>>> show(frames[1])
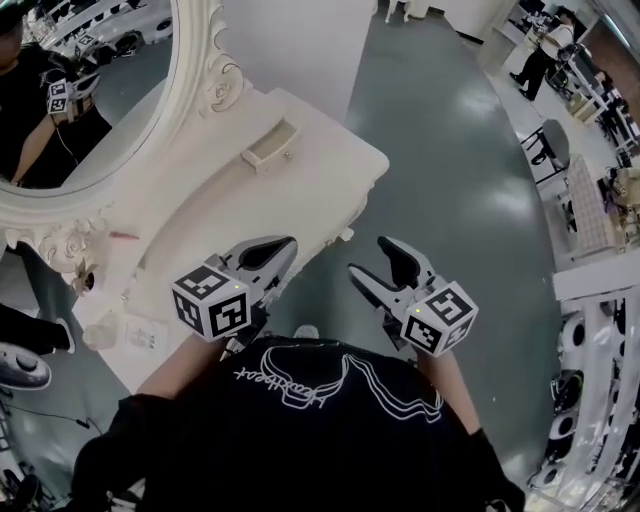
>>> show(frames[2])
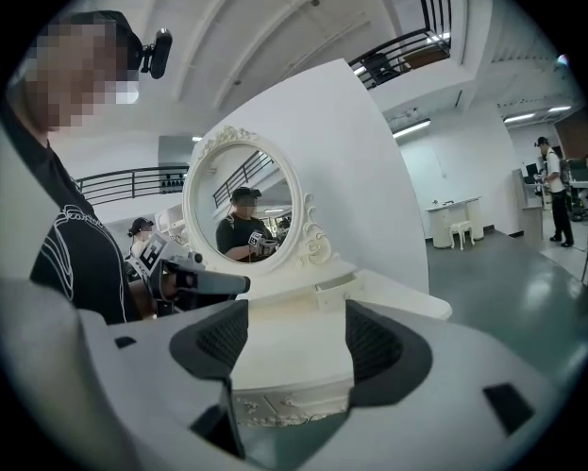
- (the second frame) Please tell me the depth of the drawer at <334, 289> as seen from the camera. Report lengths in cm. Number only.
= 41.2
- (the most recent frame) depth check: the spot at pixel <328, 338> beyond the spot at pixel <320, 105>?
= no
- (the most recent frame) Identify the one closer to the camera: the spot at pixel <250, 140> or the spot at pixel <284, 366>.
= spot at pixel <284, 366>
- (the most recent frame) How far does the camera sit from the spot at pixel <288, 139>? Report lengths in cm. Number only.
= 82.6
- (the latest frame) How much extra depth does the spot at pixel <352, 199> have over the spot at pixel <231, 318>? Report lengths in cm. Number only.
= 60.1
